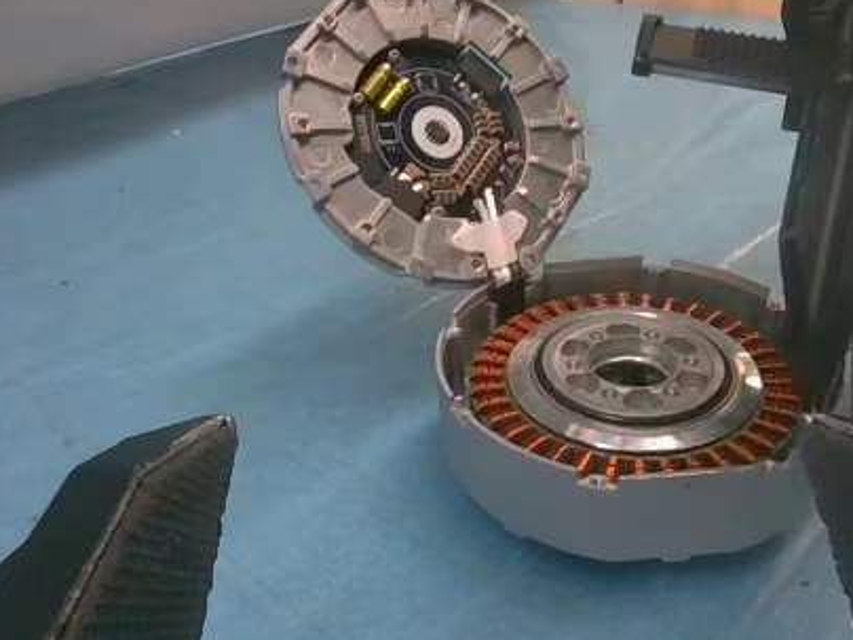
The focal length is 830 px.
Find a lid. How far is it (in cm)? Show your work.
Position in the image: (431, 129)
Opposite edges: (311, 23), (554, 236)
Size in pixels = sqrt((554 - 311)^2 + (236 - 23)^2) = 323 px
Actual size ≈ 8.6 cm
Depth = focal length * actual size / size in pixels = 830 * 8.6 / 323 = 22.1 cm
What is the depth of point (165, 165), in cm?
40.5
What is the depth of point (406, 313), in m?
0.27
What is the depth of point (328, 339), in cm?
26.5
